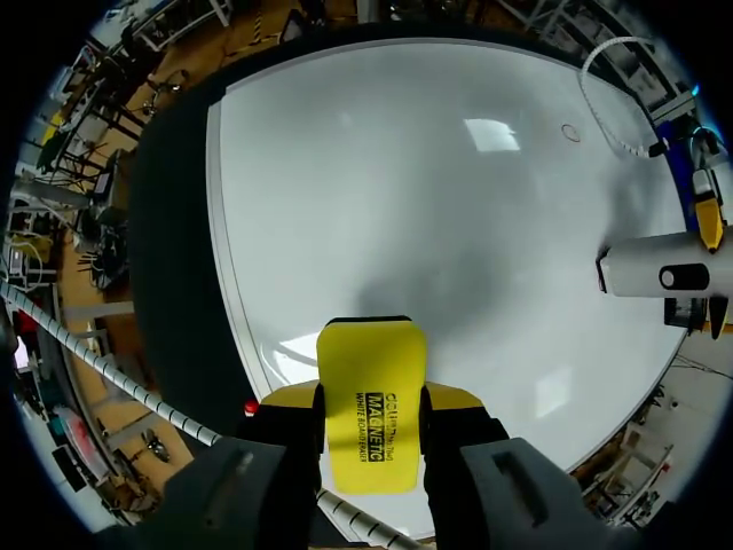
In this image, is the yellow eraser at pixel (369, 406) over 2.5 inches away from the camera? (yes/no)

Yes

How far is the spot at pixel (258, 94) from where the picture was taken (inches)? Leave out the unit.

6.7

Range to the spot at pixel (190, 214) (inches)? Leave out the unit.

6.8

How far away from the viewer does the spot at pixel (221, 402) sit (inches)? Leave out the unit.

6.7

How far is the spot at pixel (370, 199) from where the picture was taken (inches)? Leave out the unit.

6.6

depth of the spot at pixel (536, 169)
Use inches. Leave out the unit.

6.6

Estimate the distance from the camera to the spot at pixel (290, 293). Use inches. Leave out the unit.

6.6

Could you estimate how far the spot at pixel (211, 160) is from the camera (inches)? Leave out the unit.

6.7

